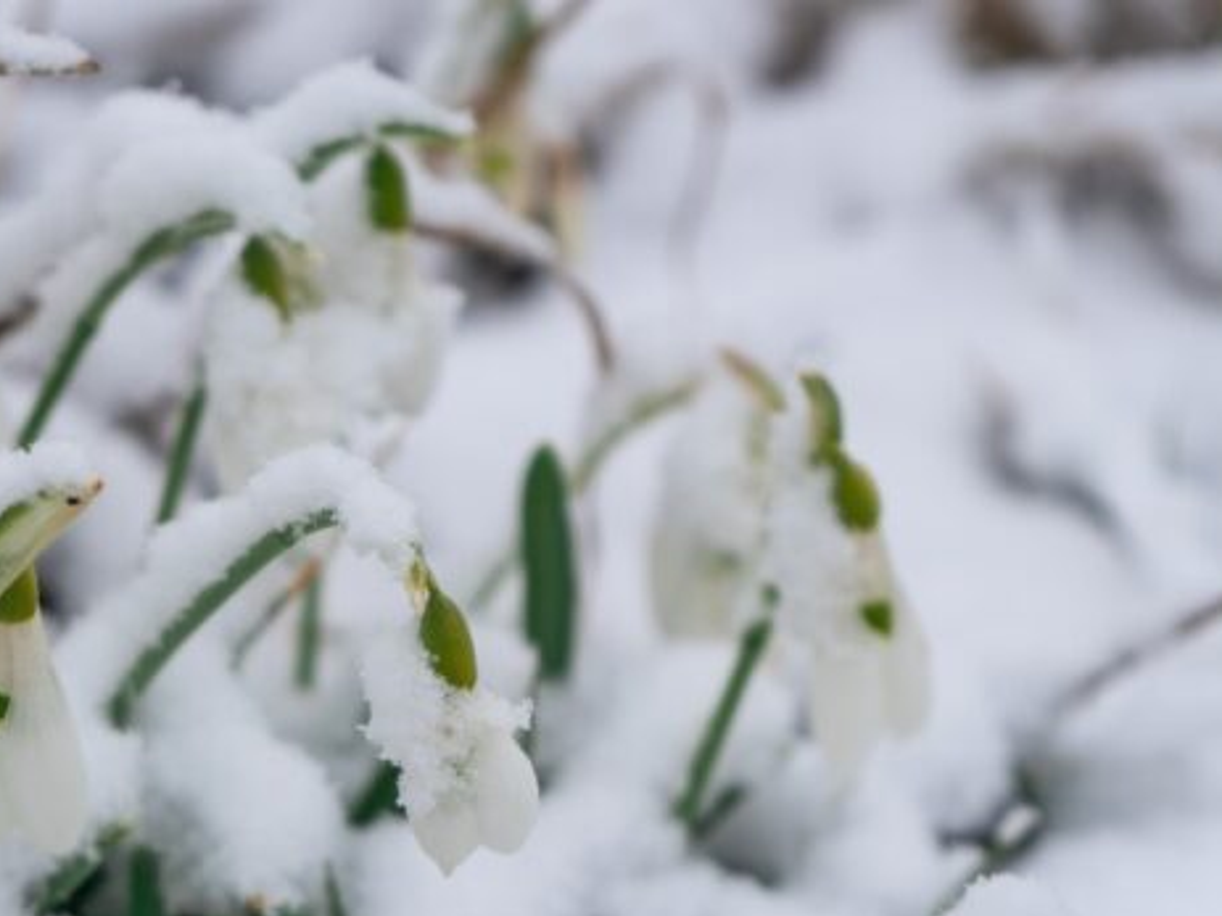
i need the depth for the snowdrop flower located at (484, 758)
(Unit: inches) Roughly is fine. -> roughly 12 in
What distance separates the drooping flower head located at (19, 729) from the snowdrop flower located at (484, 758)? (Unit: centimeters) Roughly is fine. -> roughly 5 cm
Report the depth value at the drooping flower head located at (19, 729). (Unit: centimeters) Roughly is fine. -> roughly 32 cm
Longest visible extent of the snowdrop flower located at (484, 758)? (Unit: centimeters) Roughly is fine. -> roughly 3 cm
